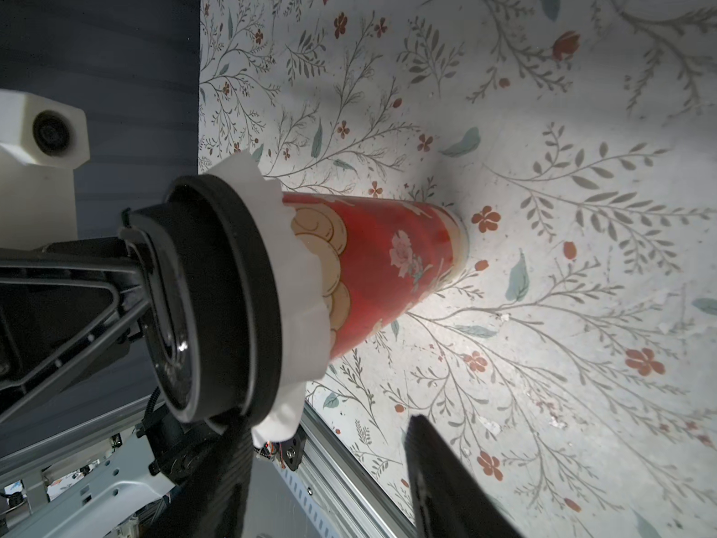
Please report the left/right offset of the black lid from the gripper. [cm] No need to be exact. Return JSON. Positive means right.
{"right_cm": -4}
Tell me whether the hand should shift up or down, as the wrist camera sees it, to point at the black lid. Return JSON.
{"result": "up"}
